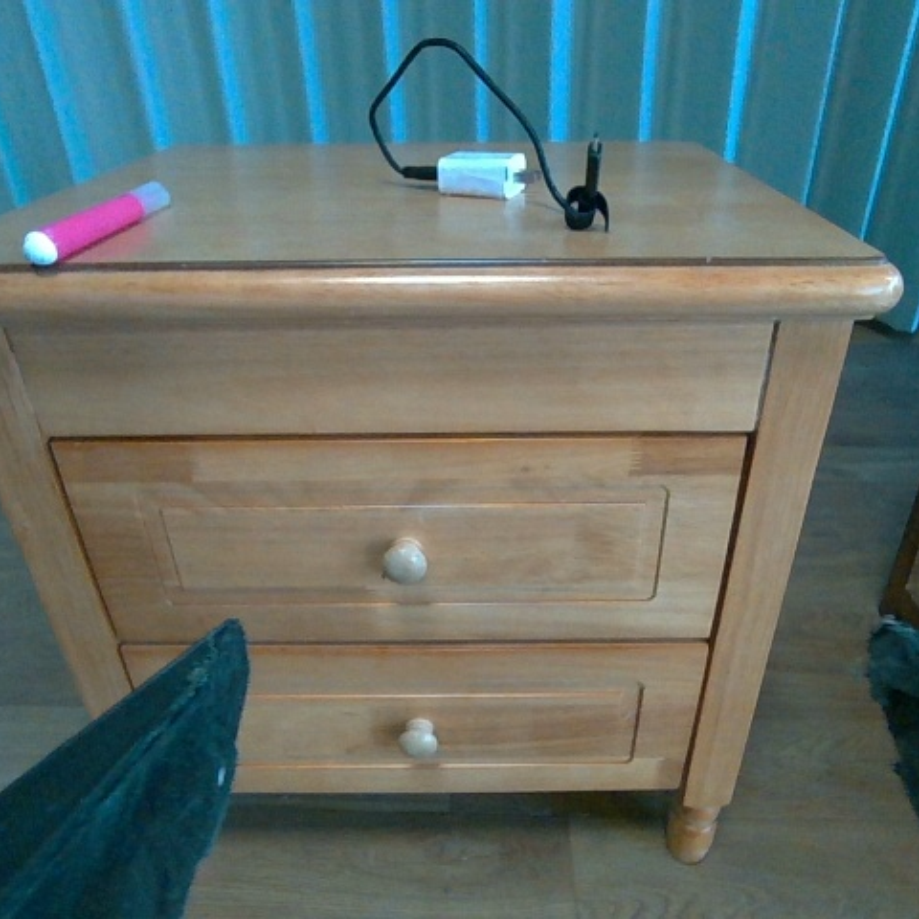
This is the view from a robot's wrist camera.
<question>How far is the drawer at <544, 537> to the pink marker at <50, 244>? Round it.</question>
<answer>about 0.28 m</answer>
